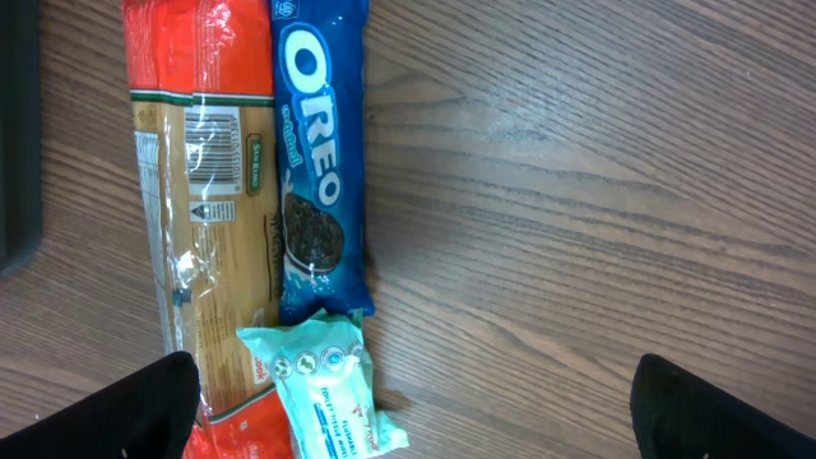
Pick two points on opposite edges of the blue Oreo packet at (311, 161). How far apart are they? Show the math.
Physical span ≈ 4.6 cm
Edge pixels: (278, 162), (363, 161)
Span in pixels = √((363 - 278)² + (162 - 161)²) = 85 px
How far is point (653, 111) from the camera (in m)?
0.242
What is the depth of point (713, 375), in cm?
29.0
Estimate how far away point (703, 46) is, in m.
0.232
